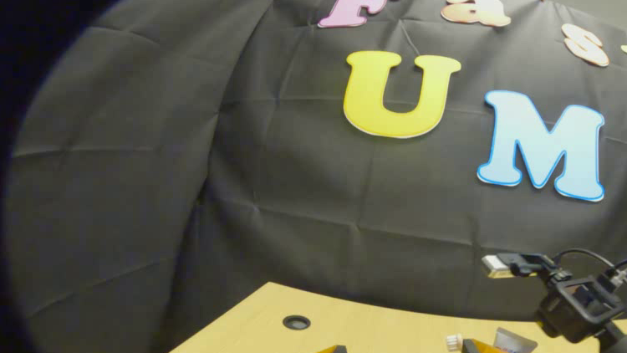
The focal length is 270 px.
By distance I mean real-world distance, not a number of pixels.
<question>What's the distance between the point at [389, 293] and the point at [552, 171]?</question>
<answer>668 mm</answer>
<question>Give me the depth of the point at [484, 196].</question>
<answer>645 mm</answer>
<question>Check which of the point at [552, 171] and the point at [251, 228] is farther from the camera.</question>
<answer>the point at [251, 228]</answer>
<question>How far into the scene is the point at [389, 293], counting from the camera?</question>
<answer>704 mm</answer>
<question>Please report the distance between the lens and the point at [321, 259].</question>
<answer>802 mm</answer>
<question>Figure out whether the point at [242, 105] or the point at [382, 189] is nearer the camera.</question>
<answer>the point at [382, 189]</answer>
